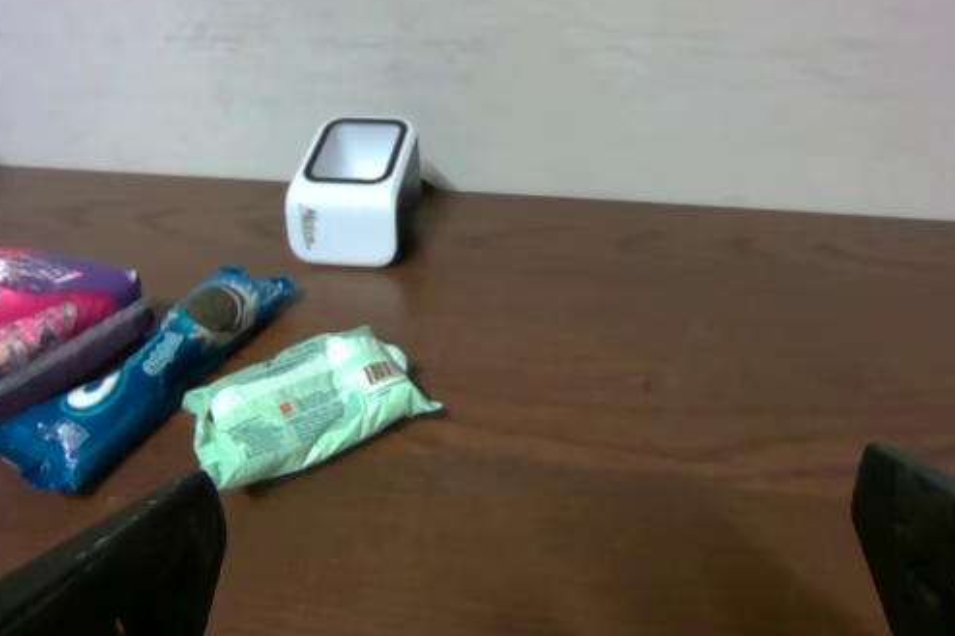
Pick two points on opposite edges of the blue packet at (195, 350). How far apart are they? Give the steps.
Physical span ≈ 18.8 cm
Edges: (22, 472), (291, 283)
Apparent span = √((291 - 22)² + (472 - 283)²) = 329 px
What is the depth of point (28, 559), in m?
0.275
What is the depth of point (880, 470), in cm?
8.9
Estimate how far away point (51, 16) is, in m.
0.604
